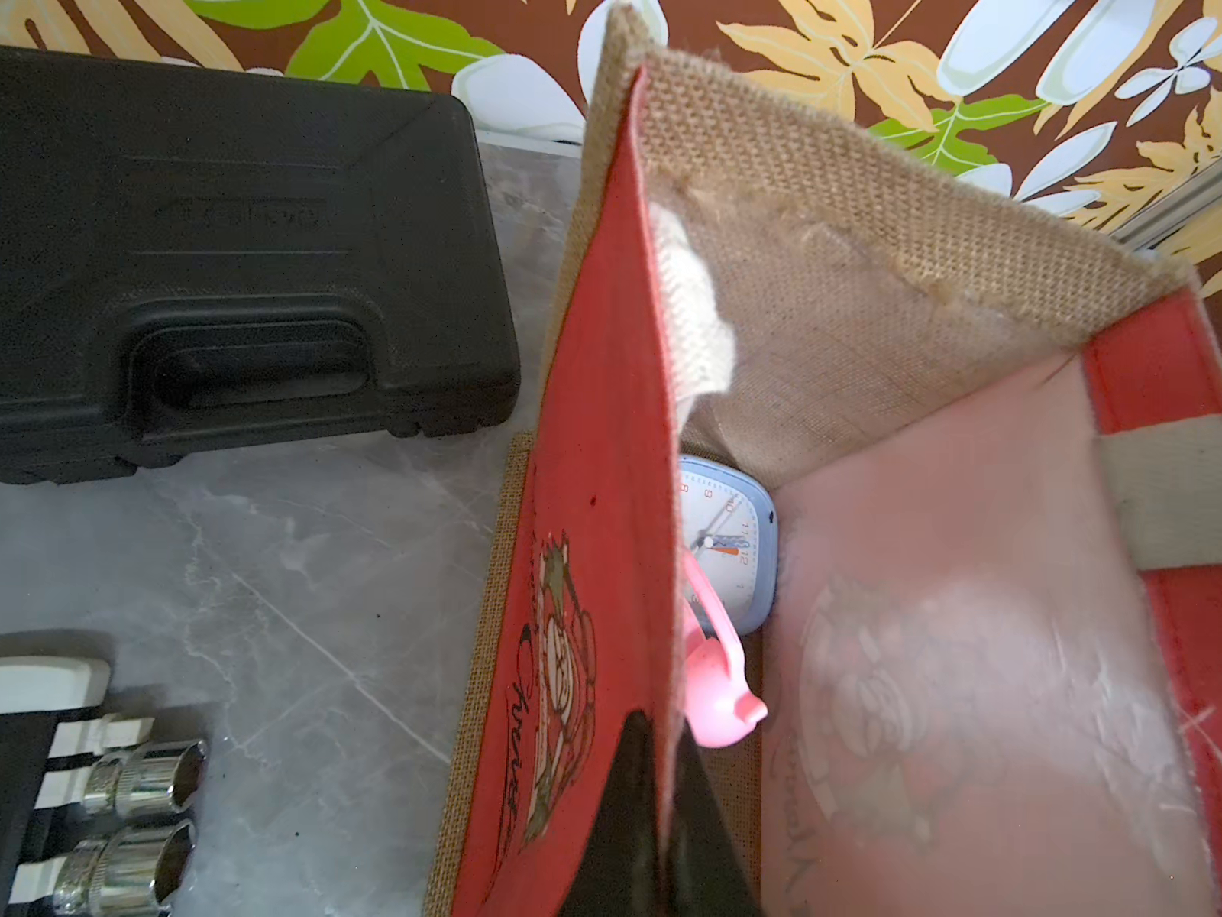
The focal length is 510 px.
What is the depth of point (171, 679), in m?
0.232
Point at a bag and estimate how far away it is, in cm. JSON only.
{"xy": [1055, 730], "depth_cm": 16.2}
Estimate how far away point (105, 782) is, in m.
0.201
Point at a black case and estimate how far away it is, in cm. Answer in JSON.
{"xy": [210, 253], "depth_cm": 23.4}
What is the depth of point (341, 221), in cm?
26.0
